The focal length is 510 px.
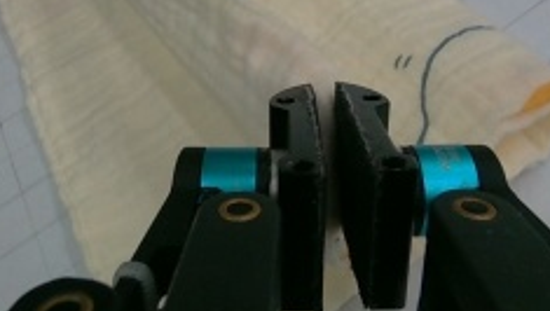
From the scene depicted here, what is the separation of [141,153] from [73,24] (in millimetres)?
87

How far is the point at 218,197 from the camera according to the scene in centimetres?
7.4

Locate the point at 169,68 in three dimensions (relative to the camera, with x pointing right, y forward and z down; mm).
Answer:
(-41, 195, -34)

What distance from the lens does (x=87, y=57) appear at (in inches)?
8.27

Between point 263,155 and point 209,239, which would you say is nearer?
point 209,239

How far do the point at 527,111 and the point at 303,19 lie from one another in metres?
0.086

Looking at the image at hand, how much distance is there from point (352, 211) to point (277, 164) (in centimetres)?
1.9

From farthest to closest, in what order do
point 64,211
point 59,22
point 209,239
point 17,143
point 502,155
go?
point 59,22
point 17,143
point 64,211
point 502,155
point 209,239

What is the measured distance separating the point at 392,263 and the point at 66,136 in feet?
0.480

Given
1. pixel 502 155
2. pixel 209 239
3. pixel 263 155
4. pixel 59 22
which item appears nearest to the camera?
pixel 209 239

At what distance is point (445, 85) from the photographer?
6.40 inches

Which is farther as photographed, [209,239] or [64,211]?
[64,211]

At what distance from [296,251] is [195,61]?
0.113 m

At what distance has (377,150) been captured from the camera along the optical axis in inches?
3.16

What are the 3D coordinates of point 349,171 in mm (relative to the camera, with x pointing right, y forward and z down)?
(13, 92, 3)

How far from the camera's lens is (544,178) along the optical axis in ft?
0.461

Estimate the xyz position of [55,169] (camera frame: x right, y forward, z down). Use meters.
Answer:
(-0.079, 0.182, 0.005)

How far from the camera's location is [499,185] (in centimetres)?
8.0

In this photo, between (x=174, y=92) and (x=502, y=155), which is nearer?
(x=502, y=155)

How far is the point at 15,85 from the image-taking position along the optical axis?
0.696 feet

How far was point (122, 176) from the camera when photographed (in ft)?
0.570

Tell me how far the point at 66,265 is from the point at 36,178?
0.039m

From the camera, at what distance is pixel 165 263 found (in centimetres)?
7.5
